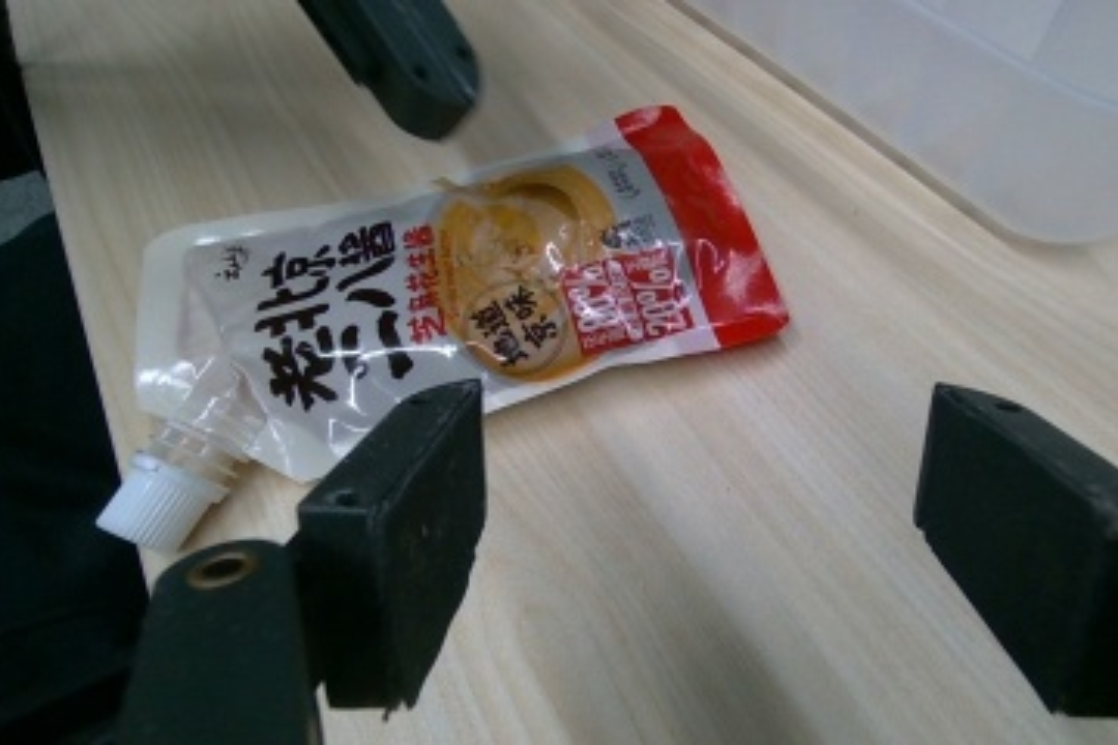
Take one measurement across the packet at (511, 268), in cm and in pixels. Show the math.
Physical size ≈ 16.4 cm
Edges: (140, 401), (731, 191)
Size in the image = √((731 − 140)² + (401 − 191)²) = 627 px
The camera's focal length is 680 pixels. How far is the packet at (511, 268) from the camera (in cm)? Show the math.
Distance = focal length × physical size / size in the image = 680 × 16.4 / 627 = 17.8 cm
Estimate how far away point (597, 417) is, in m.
0.169
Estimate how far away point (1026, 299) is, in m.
0.175
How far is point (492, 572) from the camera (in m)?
0.151
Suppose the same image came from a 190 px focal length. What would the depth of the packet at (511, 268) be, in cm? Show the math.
Distance = focal length × physical size / size in the image = 190 × 16.4 / 627 = 5.0 cm
